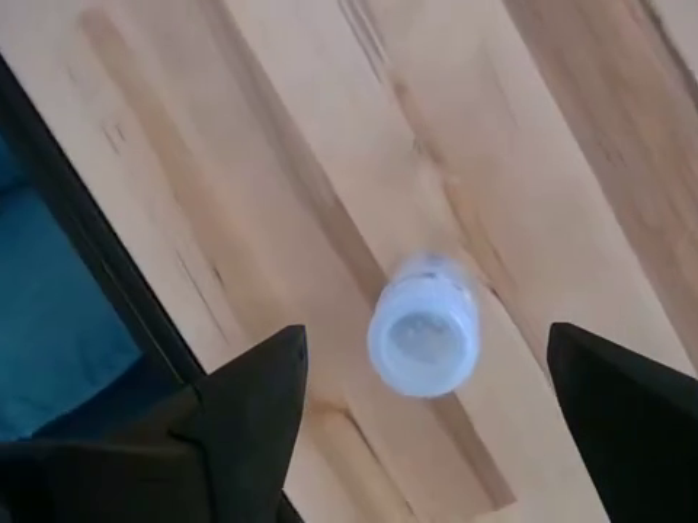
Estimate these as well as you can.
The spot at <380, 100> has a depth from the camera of 0.178 m.
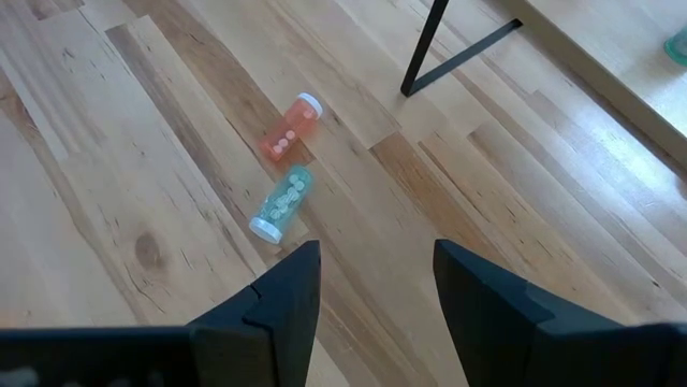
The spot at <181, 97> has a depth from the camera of 0.318 m.
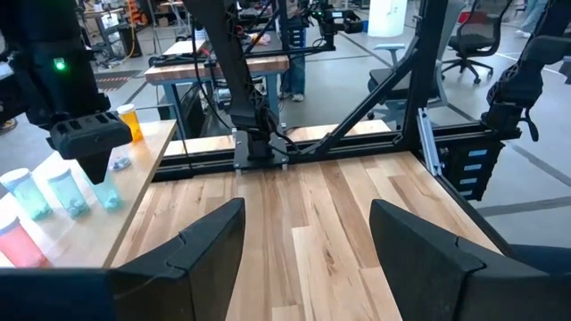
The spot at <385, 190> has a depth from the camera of 0.583 m.
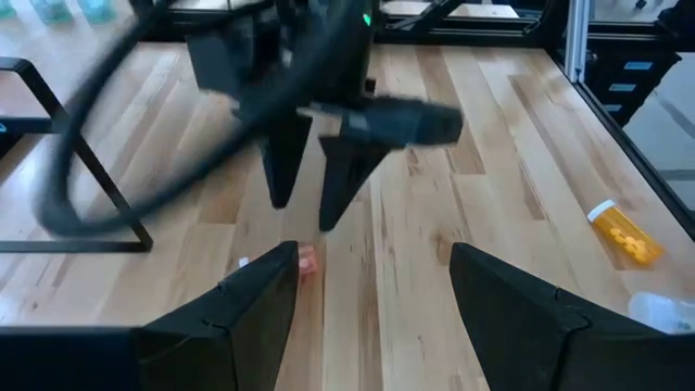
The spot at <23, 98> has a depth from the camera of 0.212 m.
